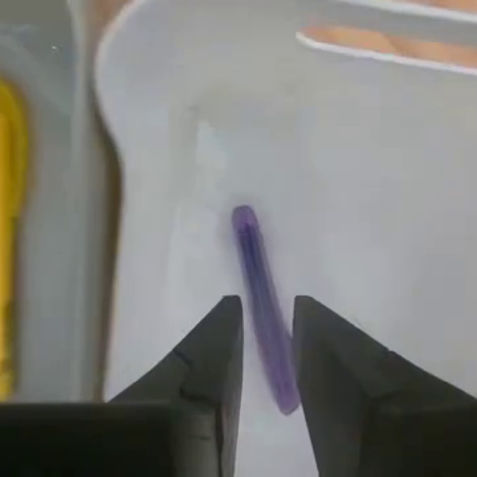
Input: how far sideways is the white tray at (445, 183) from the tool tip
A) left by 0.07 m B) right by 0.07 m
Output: B
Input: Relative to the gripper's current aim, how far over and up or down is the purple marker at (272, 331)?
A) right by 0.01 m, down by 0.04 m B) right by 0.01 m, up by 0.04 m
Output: A
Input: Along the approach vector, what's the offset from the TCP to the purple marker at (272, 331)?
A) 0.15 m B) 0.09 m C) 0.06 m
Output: C
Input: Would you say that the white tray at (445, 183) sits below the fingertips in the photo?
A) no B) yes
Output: A
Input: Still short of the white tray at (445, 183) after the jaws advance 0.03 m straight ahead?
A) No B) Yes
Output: B
